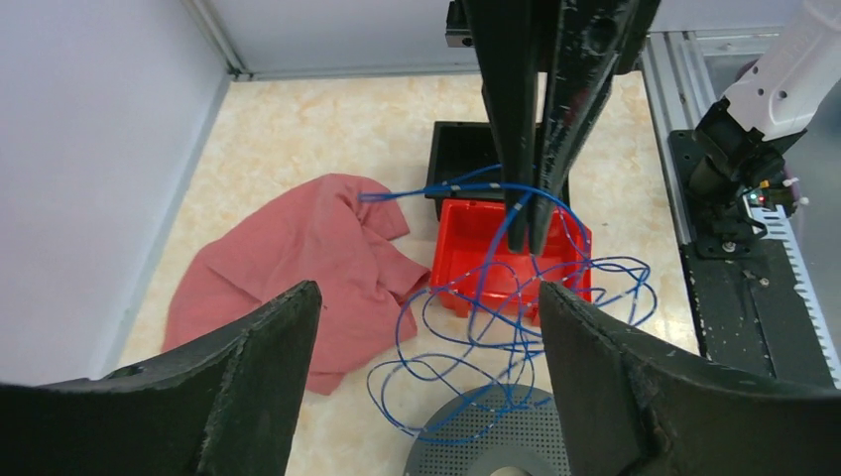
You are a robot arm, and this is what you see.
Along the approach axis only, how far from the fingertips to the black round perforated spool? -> The black round perforated spool: 27 millimetres.
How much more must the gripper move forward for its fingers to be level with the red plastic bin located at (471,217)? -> Around 274 millimetres to go.
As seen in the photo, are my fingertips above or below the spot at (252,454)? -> In the photo, the fingertips are above the spot at (252,454).
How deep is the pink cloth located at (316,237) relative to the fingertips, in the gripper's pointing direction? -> 268 millimetres along the approach axis.
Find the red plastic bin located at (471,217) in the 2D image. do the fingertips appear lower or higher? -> In the 2D image, the fingertips appear lower than the red plastic bin located at (471,217).
